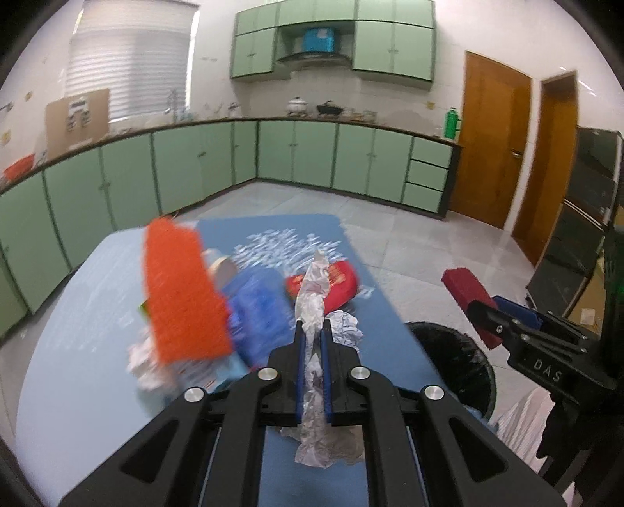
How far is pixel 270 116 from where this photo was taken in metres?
2.67

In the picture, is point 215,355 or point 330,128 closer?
point 215,355

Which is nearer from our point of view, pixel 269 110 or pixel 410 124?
pixel 410 124

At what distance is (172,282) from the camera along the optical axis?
0.17m

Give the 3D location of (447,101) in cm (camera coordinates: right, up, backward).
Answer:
(145.5, 176.3, -181.9)

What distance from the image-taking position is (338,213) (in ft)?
6.34

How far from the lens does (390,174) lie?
205.4cm

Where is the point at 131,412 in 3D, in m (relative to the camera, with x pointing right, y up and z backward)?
(-0.178, -0.145, -0.150)

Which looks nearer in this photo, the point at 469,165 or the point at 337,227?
the point at 337,227

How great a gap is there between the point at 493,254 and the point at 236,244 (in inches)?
80.64

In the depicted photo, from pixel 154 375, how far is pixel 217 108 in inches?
117.02

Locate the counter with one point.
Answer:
(78,351)

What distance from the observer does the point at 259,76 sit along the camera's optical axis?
217.4cm

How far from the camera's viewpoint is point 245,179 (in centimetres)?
245.4

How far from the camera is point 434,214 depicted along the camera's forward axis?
2.06 meters

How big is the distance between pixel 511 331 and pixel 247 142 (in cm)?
267.1

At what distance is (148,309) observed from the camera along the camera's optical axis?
5.92 inches

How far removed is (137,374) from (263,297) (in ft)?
0.46
